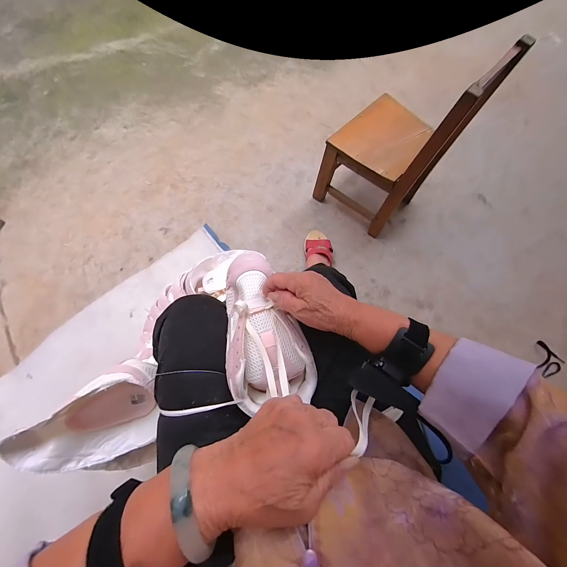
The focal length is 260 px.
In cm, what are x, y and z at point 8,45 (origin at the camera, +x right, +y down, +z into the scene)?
(-125.1, -108.2, 116.2)

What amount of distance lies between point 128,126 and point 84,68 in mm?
439

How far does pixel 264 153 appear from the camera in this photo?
39.61 inches

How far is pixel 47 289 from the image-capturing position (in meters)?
0.81

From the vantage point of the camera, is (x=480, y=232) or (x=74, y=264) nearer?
(x=74, y=264)

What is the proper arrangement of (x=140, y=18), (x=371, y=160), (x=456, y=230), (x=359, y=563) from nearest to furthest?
(x=359, y=563)
(x=371, y=160)
(x=456, y=230)
(x=140, y=18)

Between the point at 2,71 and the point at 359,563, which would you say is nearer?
the point at 359,563

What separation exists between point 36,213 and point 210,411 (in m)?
1.04

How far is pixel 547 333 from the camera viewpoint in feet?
2.83

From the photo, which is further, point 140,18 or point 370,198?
point 140,18

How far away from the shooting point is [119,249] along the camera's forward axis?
860 millimetres

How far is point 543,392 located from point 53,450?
1.916 ft

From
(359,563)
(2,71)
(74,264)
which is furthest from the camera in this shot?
(2,71)

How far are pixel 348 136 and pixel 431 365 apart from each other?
0.68 meters

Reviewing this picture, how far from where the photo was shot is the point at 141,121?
1051mm

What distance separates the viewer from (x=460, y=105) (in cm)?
45.7

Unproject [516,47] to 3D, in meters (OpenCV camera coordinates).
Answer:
(0.448, -0.454, 0.492)

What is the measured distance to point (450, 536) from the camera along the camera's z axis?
17.2cm

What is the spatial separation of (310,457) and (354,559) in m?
0.08

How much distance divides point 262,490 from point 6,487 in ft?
2.96

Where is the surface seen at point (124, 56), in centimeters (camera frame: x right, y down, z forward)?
(-73.6, -104.7, 118.0)

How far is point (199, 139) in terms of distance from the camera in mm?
1016

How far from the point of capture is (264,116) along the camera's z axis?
3.567 ft
